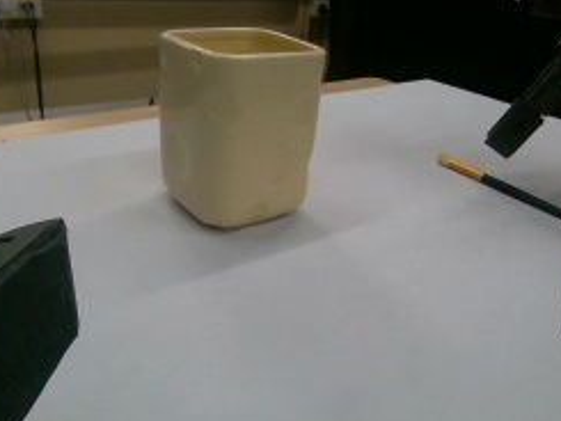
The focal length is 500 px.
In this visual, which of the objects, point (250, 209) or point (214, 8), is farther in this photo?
point (214, 8)

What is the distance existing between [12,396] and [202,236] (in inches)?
9.70

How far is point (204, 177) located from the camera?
0.303 m

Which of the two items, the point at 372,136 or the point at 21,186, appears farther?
the point at 372,136

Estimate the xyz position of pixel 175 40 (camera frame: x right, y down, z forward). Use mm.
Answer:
(-63, -101, 296)

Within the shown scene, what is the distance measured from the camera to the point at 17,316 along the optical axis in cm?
7.2

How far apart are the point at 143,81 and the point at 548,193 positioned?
1.542 metres

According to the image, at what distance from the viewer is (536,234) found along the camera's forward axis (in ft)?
1.190

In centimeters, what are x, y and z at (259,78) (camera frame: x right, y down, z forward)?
(-1.2, -7.2, 27.7)

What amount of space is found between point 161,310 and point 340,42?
1.575 metres

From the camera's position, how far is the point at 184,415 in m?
0.196

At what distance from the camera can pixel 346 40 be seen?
165.0 centimetres

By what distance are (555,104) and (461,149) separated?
129mm

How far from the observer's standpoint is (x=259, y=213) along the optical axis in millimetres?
325

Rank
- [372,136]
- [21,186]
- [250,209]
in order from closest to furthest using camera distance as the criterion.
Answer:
[250,209]
[21,186]
[372,136]

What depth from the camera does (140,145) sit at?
17.37 inches

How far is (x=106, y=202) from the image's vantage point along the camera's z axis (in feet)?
1.133

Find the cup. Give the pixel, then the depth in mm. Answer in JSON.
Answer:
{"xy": [241, 126], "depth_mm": 285}
